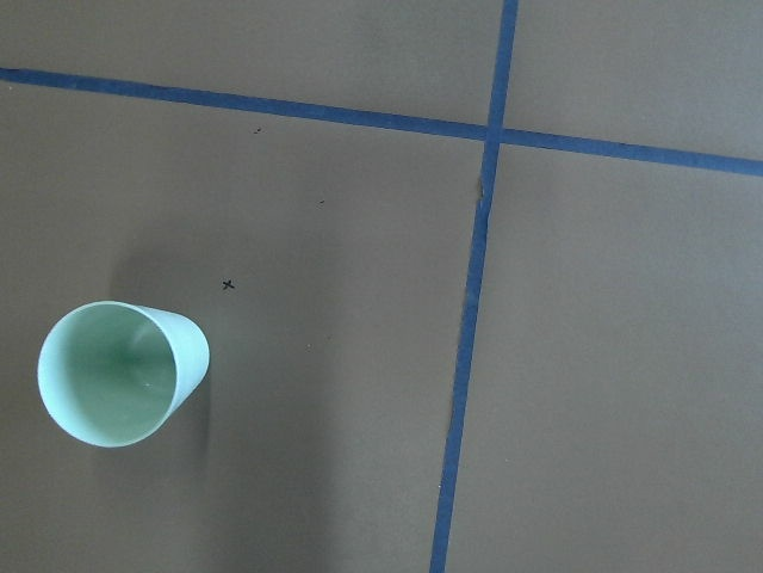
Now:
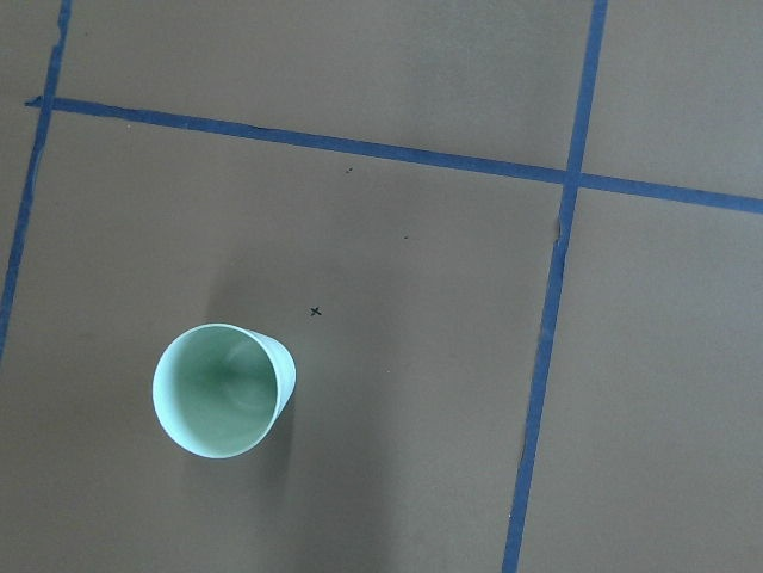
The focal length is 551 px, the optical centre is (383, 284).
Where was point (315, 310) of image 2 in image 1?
[227, 284]
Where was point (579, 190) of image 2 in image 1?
[501, 146]
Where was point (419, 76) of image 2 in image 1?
[329, 27]
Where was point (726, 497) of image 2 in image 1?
[654, 454]
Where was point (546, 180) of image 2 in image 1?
[467, 137]
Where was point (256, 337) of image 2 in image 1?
[154, 315]
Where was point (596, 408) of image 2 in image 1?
[524, 372]
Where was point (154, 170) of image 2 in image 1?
[41, 136]
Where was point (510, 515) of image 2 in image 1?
[440, 485]
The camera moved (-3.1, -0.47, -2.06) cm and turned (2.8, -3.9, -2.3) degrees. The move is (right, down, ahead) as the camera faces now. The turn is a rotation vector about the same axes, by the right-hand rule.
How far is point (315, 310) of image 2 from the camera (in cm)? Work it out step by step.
Match in image 1: (227, 284)
Lens distortion: small
Without the rotation = (227, 284) rotated by (-2.8, 3.9, 2.3) degrees = (266, 305)
Parallax in x = 266 - 315 = -49 px
Pixels from centre = 266 - 383 = -117 px
Depth = (focal length * move right - pixels from centre * move ahead) / parallax = (551 * (-3.1) - (-117) * (-2.06)) / (-49) = (-1708.1 - 241.02) / (-49) = -1949.12 / (-49) = 39.8 cm
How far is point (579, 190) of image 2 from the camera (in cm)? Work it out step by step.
Match in image 1: (501, 146)
Lens distortion: small
Without the rotation = (501, 146) rotated by (-2.8, 3.9, 2.3) degrees = (544, 178)
Parallax in x = 544 - 579 = -35 px
Pixels from centre = 544 - 383 = 161 px
Depth = (focal length * move right - pixels from centre * move ahead) / parallax = (551 * (-3.1) - 161 * (-2.06)) / (-35) = (-1708.1 - (-331.66)) / (-35) = -1376.44 / (-35) = 39.3 cm
